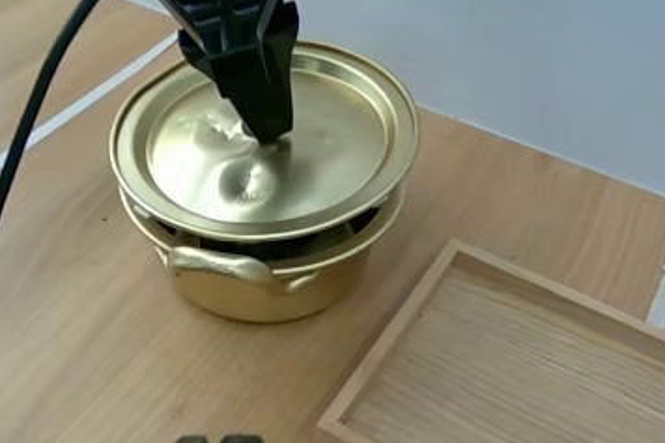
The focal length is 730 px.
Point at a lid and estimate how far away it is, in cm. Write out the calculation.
Position in the image: (189, 165)
Edges: (114, 171), (415, 119)
Span in the image = √((415 - 114)² + (171 - 119)²) = 305 px
Physical span ≈ 16.9 cm
Depth = focal length × physical span / span in the image = 730 × 16.9 / 305 = 40.4 cm
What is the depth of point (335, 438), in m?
0.358
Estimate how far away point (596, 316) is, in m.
0.416
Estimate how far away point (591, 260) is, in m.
0.473
